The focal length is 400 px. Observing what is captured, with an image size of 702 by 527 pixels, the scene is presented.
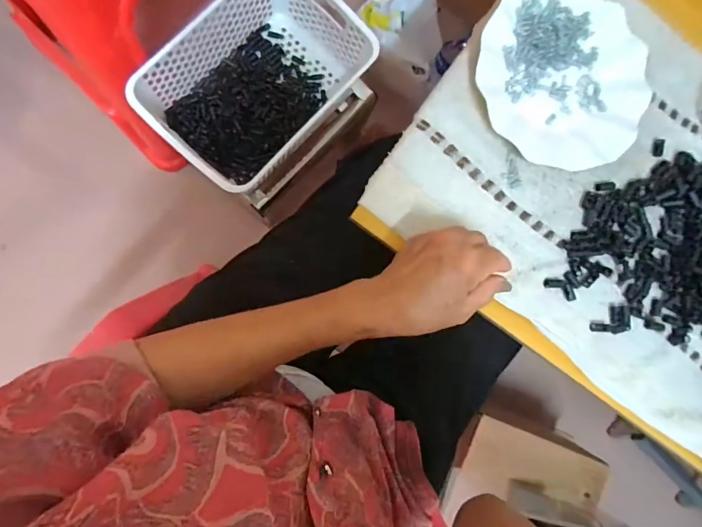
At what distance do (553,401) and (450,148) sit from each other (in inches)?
26.31

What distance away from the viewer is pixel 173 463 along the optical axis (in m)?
0.22

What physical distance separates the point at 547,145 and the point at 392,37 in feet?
1.80

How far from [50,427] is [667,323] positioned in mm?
534

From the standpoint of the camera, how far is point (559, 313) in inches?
16.09

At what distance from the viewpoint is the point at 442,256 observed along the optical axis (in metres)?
0.30

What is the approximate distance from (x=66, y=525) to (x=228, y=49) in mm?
642

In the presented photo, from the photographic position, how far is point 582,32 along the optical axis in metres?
0.41

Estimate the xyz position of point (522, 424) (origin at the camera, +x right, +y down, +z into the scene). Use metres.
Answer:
(0.359, 0.335, 0.838)

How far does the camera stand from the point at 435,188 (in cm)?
39.0

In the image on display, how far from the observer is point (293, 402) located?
366 mm

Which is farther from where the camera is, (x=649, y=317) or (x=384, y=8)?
(x=384, y=8)

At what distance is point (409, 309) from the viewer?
304 mm

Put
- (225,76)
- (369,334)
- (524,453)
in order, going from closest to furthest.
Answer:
1. (369,334)
2. (225,76)
3. (524,453)

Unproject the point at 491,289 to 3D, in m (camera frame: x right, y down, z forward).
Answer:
(0.119, 0.022, 0.338)

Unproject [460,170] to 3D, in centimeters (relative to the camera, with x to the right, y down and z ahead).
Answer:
(10.9, -9.3, 39.3)

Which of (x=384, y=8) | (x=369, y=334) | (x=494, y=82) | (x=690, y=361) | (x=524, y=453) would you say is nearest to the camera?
(x=369, y=334)

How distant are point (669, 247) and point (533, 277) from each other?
0.524 feet

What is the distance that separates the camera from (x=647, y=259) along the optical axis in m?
0.42

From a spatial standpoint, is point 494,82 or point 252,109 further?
point 252,109

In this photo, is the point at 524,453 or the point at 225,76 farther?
the point at 524,453

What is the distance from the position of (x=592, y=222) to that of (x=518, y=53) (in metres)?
0.19

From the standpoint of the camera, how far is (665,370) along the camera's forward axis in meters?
0.43
